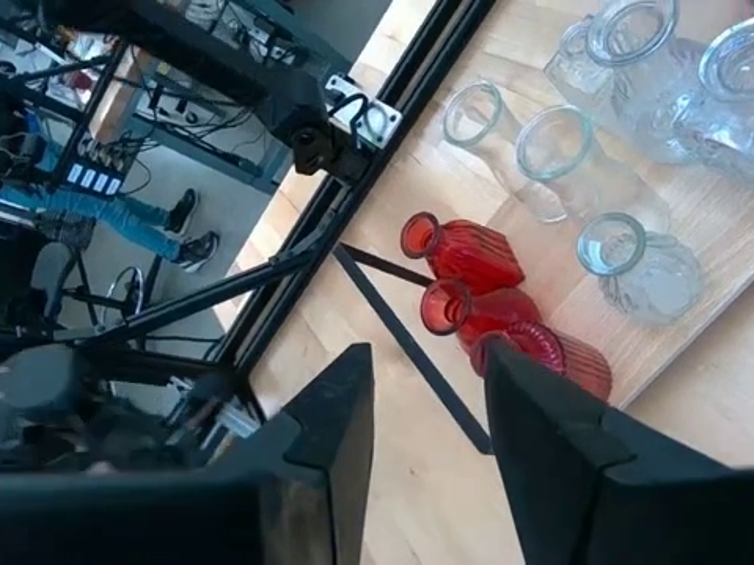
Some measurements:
(1) whats the distance gripper tips -> the ribbed red vase located at column 465, row 250
Solution: about 30.6 cm
